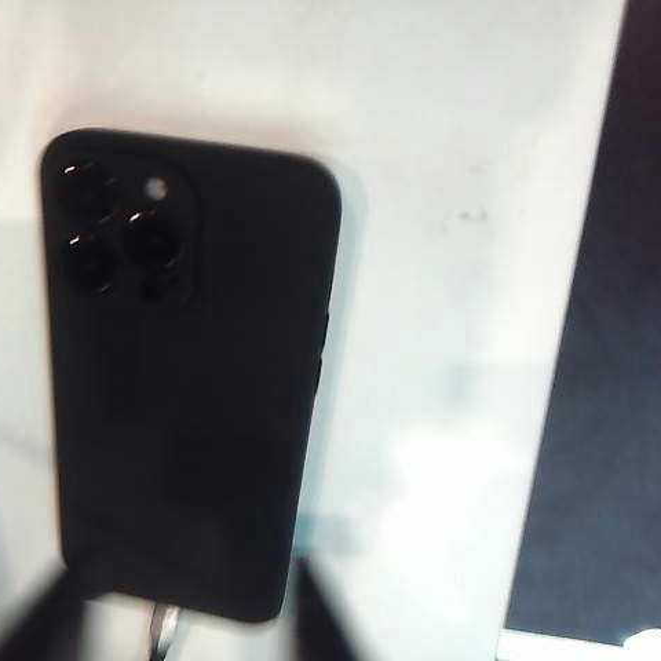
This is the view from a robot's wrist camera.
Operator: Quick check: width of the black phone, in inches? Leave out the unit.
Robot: 3.0
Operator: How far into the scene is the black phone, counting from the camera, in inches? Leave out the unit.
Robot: 6.5
